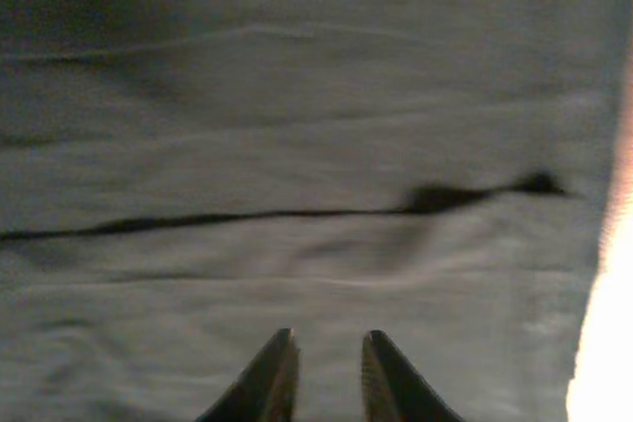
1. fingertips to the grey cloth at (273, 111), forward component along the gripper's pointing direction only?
0.118m
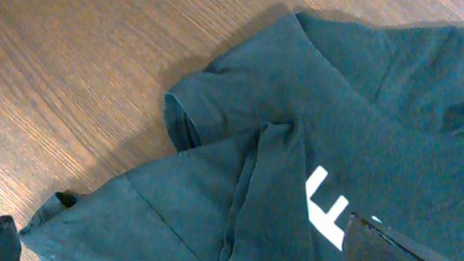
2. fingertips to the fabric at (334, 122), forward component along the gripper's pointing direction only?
0.219m
